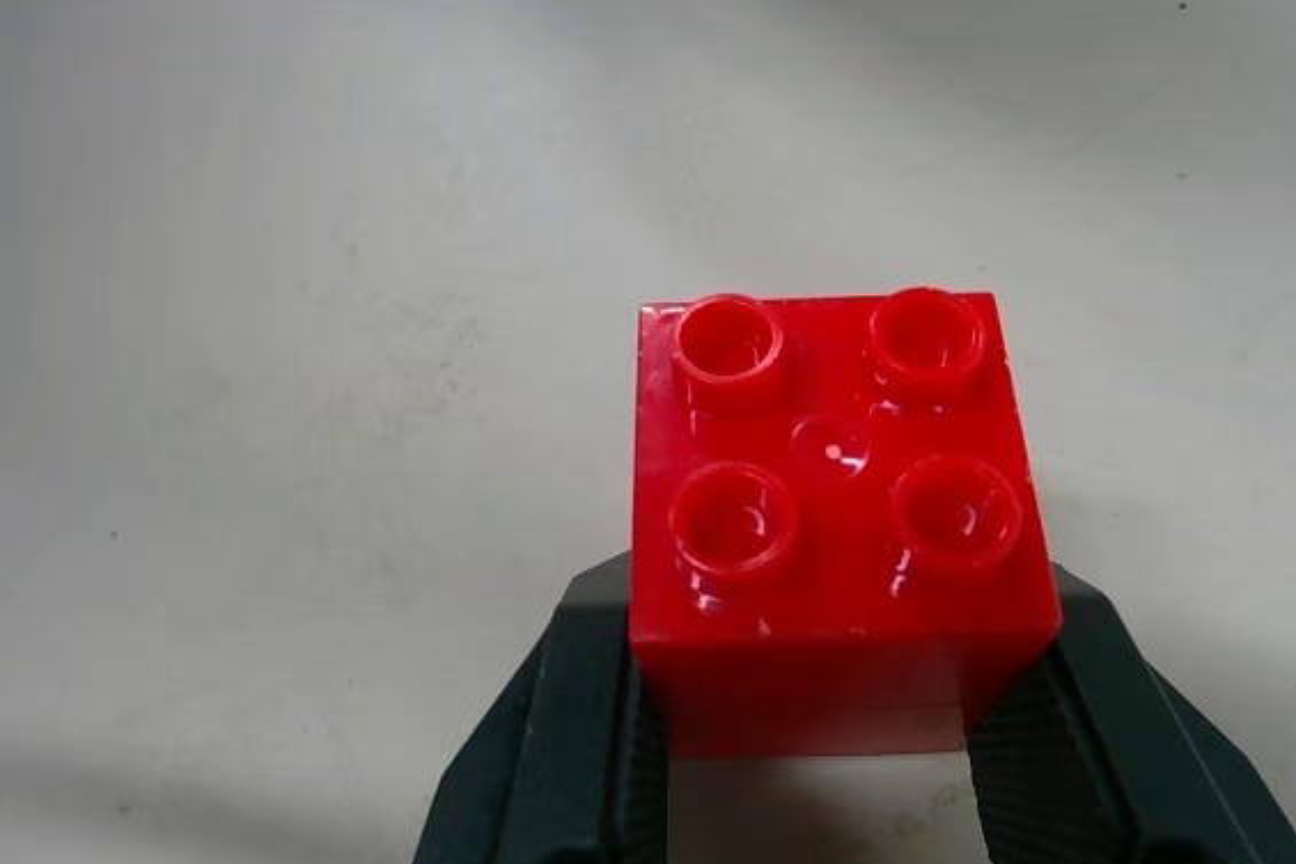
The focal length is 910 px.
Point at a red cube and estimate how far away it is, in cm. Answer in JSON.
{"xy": [842, 585], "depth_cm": 6.7}
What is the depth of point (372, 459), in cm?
11.7
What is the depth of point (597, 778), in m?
0.061
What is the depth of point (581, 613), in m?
0.077
